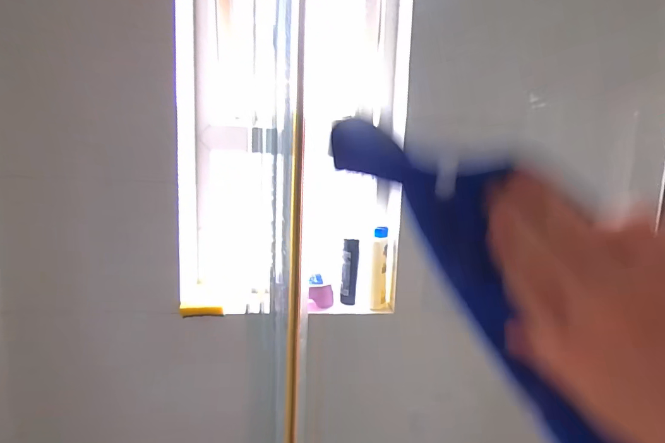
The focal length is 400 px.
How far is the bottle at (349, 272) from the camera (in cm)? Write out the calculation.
Edge pixels: (351, 239), (347, 305)
Real size ≈ 16.7 cm
Size in the image = √((351 - 347)² + (305 - 239)²) = 66 px
Distance from the camera = focal length × real size / size in the image = 400 × 16.7 / 66 = 101.2 cm
